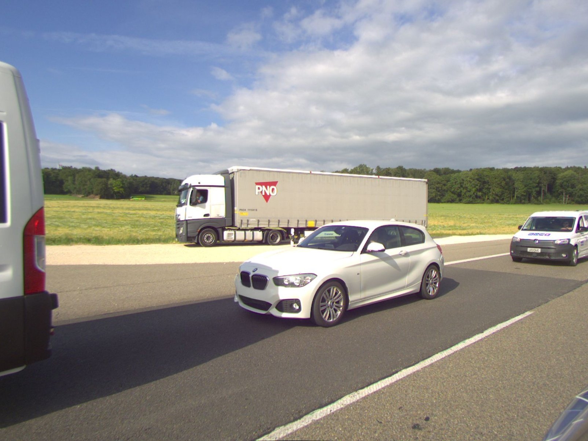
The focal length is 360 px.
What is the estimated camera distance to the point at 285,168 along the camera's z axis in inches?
801

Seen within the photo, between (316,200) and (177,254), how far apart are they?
30.3 feet

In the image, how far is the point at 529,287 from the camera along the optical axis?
25.3 ft

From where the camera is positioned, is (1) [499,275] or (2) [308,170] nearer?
(1) [499,275]

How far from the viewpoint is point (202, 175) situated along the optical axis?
18.6 metres

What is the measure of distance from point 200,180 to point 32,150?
1618 cm

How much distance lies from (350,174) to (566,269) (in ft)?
43.3

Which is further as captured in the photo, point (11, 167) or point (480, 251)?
point (480, 251)

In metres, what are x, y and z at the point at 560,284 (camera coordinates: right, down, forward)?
(5.90, 1.37, 8.09)

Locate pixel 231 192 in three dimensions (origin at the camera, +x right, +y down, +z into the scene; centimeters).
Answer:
(-339, -146, 1985)

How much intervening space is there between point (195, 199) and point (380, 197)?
11.6 m

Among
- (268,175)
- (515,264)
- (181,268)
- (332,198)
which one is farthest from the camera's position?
(332,198)

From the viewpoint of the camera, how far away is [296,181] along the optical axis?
20.7 m

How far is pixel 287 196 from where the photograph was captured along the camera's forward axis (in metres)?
20.4

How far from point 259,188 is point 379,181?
8132 mm

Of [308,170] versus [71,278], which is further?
[308,170]

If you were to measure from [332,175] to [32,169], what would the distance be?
64.6 ft

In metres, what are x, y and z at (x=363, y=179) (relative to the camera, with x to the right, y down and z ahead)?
(4.30, -2.48, 22.67)

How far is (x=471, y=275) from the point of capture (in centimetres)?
925

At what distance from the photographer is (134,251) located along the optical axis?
1578 cm

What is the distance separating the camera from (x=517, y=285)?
792cm

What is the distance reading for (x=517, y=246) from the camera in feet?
39.9

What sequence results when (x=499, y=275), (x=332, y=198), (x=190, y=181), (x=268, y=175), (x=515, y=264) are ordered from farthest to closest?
1. (x=332, y=198)
2. (x=268, y=175)
3. (x=190, y=181)
4. (x=515, y=264)
5. (x=499, y=275)
